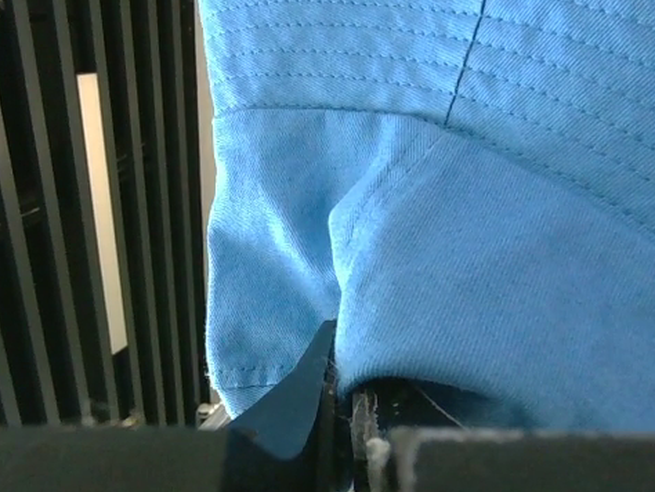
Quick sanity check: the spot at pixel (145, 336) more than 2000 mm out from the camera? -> Yes
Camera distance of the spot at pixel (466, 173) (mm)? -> About 131 mm
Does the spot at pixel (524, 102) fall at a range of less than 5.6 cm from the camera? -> No
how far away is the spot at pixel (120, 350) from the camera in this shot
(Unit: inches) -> About 89 in
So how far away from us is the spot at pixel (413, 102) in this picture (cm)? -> About 14 cm
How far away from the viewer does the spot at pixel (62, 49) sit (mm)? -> About 1717 mm
